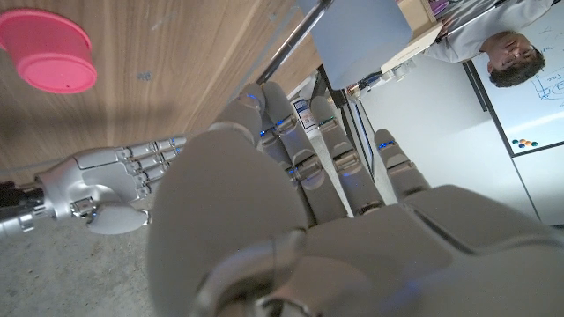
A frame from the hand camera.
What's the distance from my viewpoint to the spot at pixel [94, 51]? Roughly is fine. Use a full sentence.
The range from the camera to the spot at pixel [94, 51] is 242 mm.
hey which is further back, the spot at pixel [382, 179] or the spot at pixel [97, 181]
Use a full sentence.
Depth comparison of the spot at pixel [382, 179] and the spot at pixel [97, 181]: the farther is the spot at pixel [382, 179].
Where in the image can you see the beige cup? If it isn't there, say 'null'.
null
